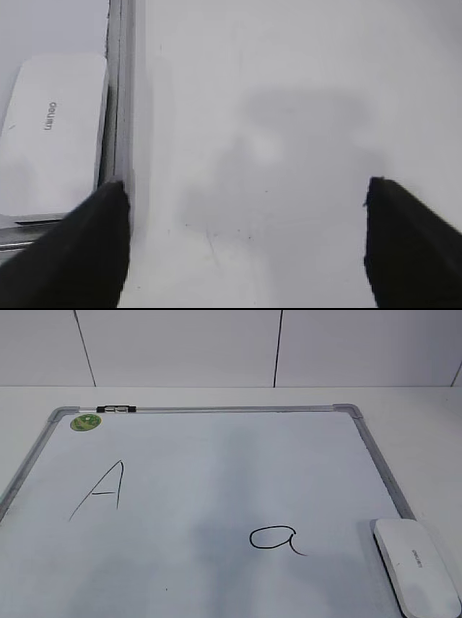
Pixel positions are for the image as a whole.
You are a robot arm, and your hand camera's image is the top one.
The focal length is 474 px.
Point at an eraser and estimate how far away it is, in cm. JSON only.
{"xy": [48, 138], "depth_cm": 30.9}
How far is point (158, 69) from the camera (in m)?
0.402
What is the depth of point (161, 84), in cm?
39.3
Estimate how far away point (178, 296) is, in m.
0.296
